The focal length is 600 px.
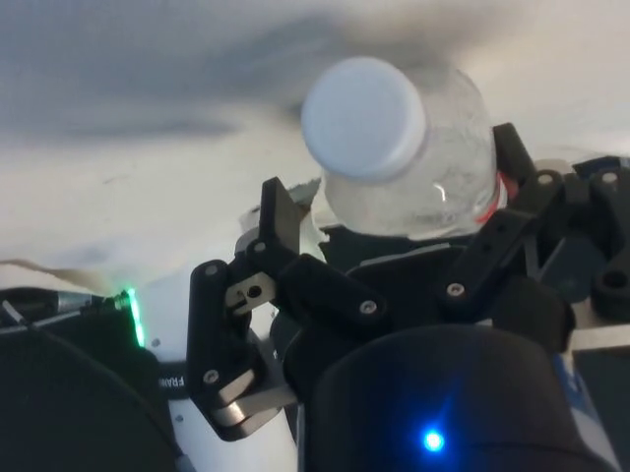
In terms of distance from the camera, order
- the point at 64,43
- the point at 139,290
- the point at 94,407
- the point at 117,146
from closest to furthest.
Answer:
the point at 64,43 → the point at 117,146 → the point at 139,290 → the point at 94,407

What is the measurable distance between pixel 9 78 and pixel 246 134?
0.388ft

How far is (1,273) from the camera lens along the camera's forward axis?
0.54 meters

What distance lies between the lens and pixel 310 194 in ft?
1.48

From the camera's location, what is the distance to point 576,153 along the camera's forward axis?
24.28 inches

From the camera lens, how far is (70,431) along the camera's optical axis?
0.80m

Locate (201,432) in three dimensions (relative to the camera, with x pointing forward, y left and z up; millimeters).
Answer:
(563, 108, -174)

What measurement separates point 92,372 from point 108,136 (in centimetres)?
64.9

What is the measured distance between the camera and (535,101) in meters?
0.33

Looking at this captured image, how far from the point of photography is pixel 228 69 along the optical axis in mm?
190

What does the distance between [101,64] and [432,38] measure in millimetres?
106

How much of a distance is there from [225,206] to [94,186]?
15.3 centimetres

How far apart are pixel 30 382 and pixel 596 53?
0.78m

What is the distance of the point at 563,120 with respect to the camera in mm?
409

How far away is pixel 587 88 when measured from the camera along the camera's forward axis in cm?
32.7

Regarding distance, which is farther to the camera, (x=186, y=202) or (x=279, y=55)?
(x=186, y=202)

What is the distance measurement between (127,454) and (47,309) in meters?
0.25

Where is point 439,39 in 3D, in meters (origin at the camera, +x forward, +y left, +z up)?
(0.203, -0.041, 0.070)

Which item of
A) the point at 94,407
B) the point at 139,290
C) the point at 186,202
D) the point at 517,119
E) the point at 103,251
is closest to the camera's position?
the point at 517,119

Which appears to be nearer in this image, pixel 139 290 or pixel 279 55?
pixel 279 55

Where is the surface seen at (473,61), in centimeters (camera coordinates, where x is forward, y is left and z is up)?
(23.5, -6.1, 7.2)

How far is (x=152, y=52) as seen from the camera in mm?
167

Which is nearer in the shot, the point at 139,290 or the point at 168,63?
the point at 168,63
